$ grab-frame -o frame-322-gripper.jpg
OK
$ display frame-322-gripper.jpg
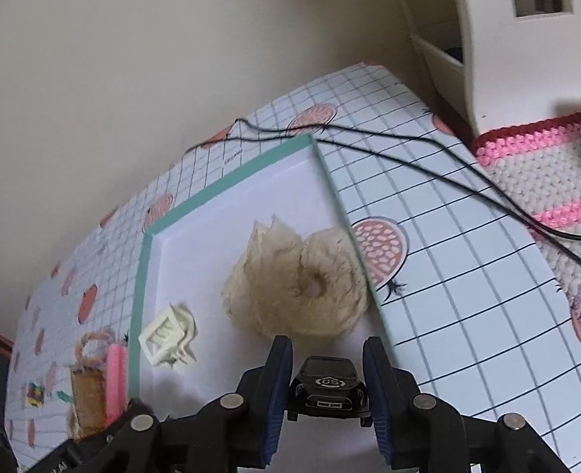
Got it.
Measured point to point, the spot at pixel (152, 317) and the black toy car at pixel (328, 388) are 0.253 m apart.
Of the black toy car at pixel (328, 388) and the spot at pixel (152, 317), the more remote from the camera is the spot at pixel (152, 317).
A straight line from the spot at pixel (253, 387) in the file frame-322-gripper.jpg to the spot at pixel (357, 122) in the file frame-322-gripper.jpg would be 0.300 m long.
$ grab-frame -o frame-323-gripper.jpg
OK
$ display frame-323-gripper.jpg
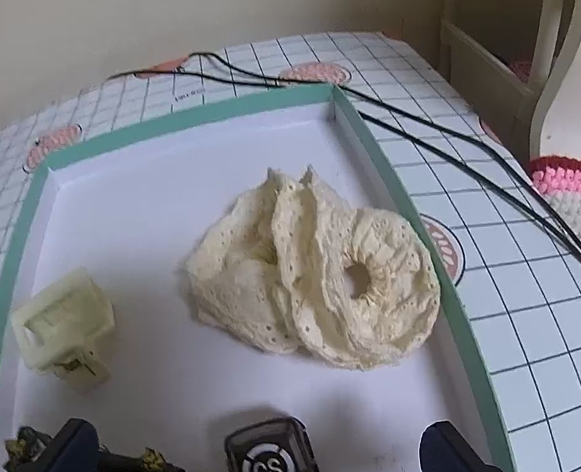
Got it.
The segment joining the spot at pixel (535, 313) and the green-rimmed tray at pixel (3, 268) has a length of 0.303 m.
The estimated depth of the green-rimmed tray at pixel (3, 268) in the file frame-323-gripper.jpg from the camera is 0.185 m.
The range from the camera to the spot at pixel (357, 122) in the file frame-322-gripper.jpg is 0.314 m.
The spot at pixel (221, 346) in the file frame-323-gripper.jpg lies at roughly 0.173 m from the camera.
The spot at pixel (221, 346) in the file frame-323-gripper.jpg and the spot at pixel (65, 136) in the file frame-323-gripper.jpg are 0.297 m apart.
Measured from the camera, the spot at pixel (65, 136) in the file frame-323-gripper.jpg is 0.336 m away.
